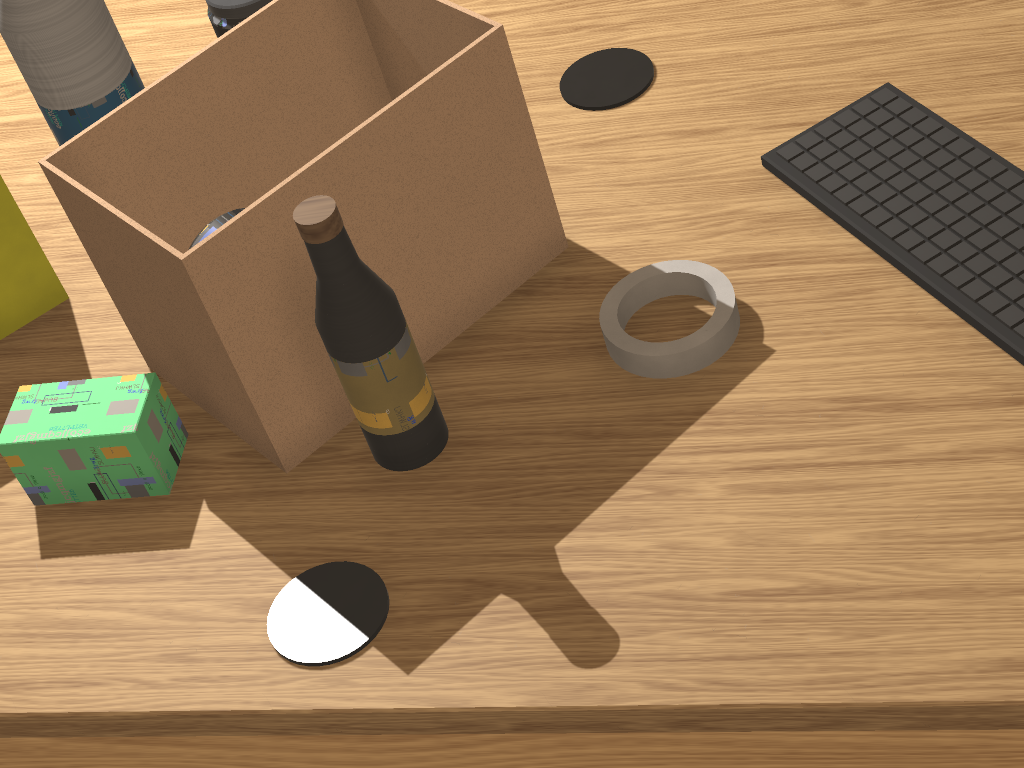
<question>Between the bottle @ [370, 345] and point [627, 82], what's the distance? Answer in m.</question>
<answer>0.47 m or so.</answer>
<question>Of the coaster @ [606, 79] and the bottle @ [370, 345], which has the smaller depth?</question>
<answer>The bottle is nearer.</answer>
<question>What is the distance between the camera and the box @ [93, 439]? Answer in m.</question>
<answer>Looks like 1.38 m.</answer>
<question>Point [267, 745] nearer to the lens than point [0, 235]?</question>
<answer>No</answer>
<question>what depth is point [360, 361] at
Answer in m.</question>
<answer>The camera is 1.29 m from point [360, 361].</answer>
